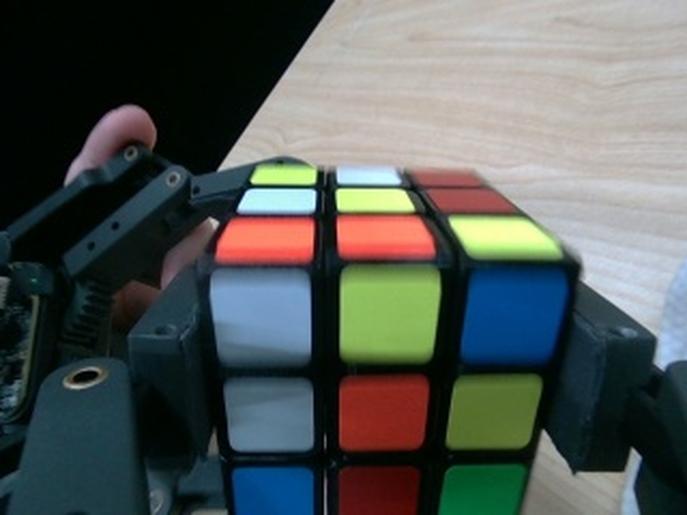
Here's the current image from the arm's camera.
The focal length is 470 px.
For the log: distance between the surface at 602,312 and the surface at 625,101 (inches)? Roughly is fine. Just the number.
7
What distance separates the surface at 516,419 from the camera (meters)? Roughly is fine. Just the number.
0.08
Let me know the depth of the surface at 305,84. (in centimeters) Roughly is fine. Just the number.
43
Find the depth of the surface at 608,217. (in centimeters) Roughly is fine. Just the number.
19
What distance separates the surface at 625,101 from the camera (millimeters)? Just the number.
210
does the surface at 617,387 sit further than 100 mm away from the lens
no
